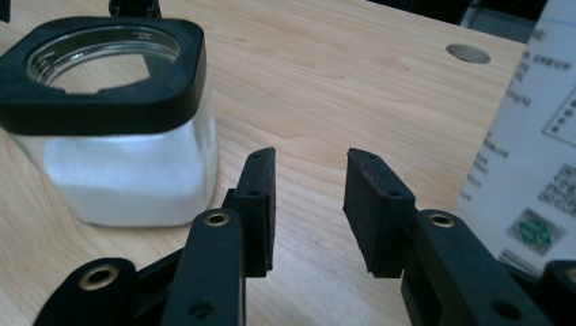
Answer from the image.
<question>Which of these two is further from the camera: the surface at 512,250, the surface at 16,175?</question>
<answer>the surface at 16,175</answer>
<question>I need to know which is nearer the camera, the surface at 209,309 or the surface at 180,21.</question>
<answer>the surface at 209,309</answer>
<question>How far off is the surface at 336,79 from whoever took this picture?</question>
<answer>0.278 m</answer>
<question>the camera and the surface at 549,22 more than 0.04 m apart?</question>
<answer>yes</answer>
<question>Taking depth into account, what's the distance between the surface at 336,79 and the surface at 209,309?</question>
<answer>0.258 m</answer>
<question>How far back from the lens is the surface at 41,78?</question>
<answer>0.117 m</answer>
